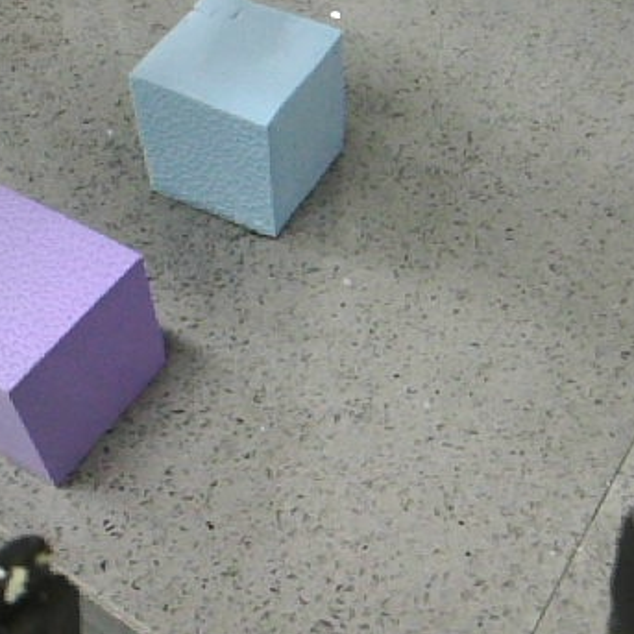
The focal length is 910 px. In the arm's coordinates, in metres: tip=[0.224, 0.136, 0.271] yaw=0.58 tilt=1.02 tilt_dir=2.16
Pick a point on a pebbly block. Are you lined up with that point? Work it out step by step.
Pebbly block: at (239, 98)
Spot straight below the gripper: below the picture
Gap right in the picture ≈ -0.035 m
Gap up in the picture ≈ 0.225 m
Picture right, in the arm's axes = (cos(yaw), sin(yaw)) = (cos(0.58), sin(0.58)) = (0.836, 0.548)
Picture up, in the arm's axes = (-sin(yaw), cos(yaw)) = (-0.548, 0.836)
Move = gap right · picture right + gap up · picture up = -0.035 · (0.836, 0.548) + 0.225 · (-0.548, 0.836) = (-0.153, 0.169) m
Goal = tip + move = (0.224, 0.136) + (-0.153, 0.169) = (0.071, 0.305) m
Length of the move = √((-0.153)² + 0.169²) = 0.228 m
Lined up (within 0.02 m)? 0.228 ≥ 0.02, so no
